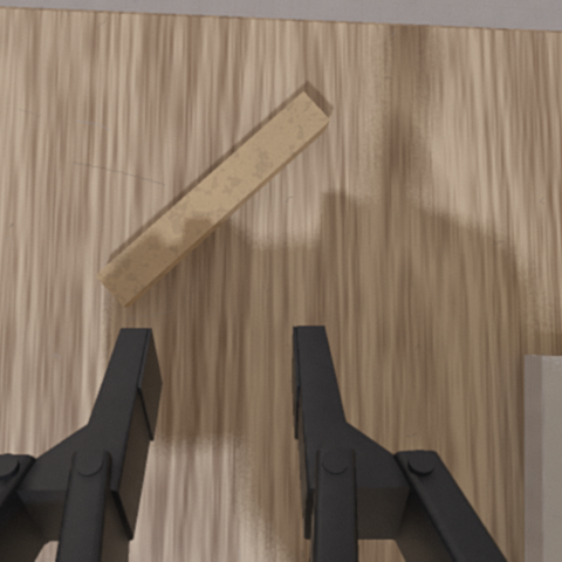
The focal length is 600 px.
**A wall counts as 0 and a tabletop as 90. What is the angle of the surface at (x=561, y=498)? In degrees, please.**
Approximately 90 deg

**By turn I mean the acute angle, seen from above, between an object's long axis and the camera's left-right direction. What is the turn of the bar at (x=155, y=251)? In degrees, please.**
Approximately 43 deg

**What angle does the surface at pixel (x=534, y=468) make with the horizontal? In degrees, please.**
Approximately 90 deg

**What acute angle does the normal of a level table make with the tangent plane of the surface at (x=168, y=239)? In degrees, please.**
Approximately 90 deg

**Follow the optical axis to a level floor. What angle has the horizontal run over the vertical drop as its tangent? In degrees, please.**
Approximately 8 deg

